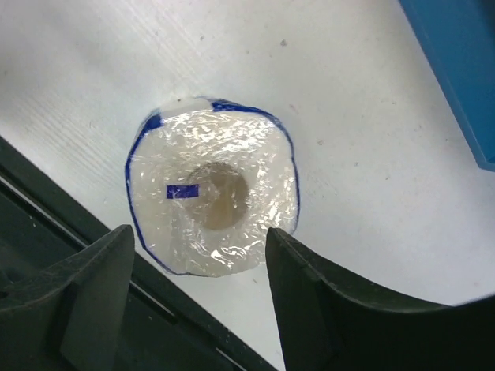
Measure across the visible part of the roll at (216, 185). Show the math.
Real size ≈ 9.8 cm
Opposite edges: (128, 198), (296, 174)
Size in pixels = sqrt((296 - 128)^2 + (198 - 174)^2) = 170 px
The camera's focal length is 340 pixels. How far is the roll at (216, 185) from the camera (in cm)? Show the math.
Distance = focal length * real size / size in pixels = 340 * 9.8 / 170 = 19.6 cm
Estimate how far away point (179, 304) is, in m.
0.34
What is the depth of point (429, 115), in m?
0.32
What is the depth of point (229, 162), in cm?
19.3
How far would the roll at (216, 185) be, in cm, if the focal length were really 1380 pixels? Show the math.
Distance = focal length * real size / size in pixels = 1380 * 9.8 / 170 = 79.6 cm
